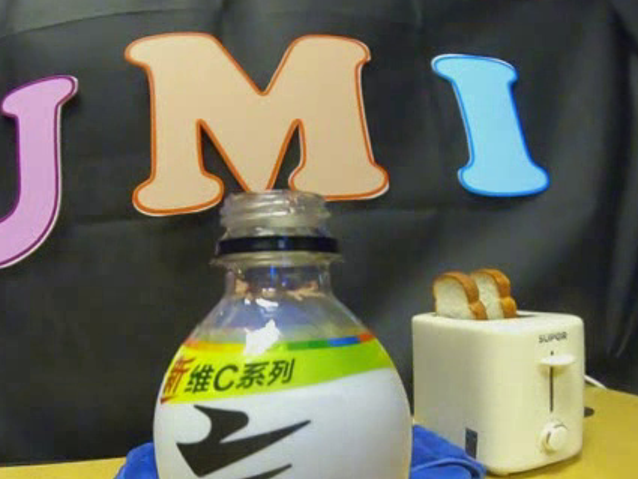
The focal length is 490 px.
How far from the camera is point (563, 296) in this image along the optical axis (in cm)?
73.9

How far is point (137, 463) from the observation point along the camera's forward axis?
386 mm

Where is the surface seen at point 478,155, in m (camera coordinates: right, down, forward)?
(0.254, -0.165, 0.746)

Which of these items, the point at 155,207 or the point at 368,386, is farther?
the point at 155,207

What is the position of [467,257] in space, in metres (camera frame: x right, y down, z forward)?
(0.228, 0.024, 0.720)

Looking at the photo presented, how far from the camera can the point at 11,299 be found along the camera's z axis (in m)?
0.54

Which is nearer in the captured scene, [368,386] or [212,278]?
[368,386]

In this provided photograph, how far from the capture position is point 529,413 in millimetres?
381

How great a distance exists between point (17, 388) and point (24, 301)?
0.13 m

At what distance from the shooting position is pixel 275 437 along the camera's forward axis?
7.8cm

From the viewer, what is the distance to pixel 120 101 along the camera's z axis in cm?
61.6

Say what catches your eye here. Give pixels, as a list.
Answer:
- uncapped water bottle [279,467]

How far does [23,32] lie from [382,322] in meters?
0.77

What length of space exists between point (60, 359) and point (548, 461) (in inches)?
23.23

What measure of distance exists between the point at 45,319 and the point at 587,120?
0.98 metres

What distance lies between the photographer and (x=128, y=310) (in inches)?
22.63

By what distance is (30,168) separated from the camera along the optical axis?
22.54 inches

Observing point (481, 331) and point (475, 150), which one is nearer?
point (481, 331)
